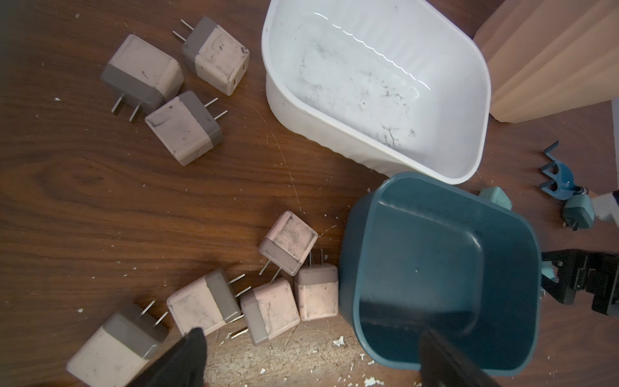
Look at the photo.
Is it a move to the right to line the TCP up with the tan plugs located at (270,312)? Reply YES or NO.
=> NO
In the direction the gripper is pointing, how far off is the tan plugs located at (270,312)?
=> Close to 6.7 cm.
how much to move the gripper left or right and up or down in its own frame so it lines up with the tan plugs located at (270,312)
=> The gripper should go 3.4 cm to the left and 7.5 cm down.
